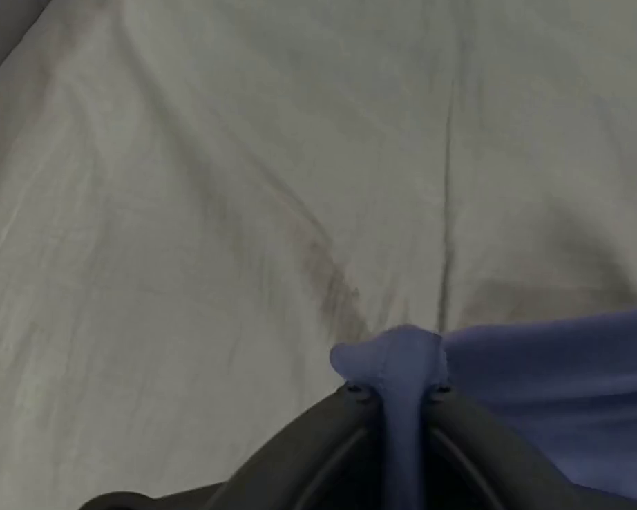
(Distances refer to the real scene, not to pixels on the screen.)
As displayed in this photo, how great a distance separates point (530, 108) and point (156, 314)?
22.8 cm

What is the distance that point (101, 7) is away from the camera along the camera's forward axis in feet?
1.136

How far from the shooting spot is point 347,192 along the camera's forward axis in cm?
19.1

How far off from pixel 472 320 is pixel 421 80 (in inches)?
5.52

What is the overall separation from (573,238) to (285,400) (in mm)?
149

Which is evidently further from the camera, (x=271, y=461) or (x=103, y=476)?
(x=103, y=476)

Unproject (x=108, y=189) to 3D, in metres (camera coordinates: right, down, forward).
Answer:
(-0.135, -0.036, 0.229)

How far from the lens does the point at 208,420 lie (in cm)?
16.7

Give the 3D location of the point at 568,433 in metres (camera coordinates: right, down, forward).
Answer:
(0.100, 0.081, 0.133)

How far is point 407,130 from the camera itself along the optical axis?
0.643ft

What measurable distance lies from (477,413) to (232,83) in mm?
233

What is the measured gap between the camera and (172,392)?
6.90 inches

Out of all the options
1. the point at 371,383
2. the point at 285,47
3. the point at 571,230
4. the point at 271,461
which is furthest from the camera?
the point at 285,47

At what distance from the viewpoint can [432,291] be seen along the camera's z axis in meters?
0.165

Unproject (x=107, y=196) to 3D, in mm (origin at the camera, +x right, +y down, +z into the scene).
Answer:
(-134, -32, 227)

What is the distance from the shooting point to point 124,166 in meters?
0.233

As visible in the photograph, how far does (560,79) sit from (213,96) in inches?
8.66

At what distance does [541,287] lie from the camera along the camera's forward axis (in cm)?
15.3

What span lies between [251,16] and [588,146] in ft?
0.839

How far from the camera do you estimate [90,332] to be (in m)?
0.197

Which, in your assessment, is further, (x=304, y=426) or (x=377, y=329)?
(x=377, y=329)

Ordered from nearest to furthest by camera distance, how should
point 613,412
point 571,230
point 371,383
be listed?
point 371,383, point 613,412, point 571,230

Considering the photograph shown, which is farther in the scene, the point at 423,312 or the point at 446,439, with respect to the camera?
the point at 423,312
